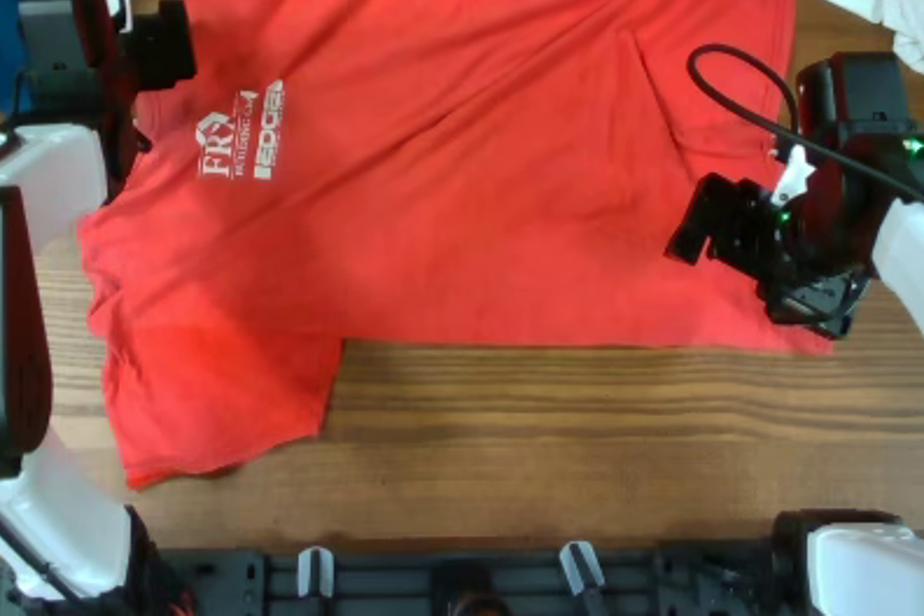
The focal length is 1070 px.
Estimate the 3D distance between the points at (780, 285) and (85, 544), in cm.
48.0
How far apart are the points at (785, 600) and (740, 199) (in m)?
0.272
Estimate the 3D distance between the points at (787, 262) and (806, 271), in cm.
1.3
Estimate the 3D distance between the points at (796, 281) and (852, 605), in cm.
20.7
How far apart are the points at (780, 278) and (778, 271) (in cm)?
0.8
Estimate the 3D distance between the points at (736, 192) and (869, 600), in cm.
27.6
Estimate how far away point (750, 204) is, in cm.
74.7
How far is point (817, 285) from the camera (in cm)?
74.1
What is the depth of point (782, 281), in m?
0.731
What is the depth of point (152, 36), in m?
0.847
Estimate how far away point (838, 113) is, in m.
0.662
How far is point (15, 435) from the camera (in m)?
0.477
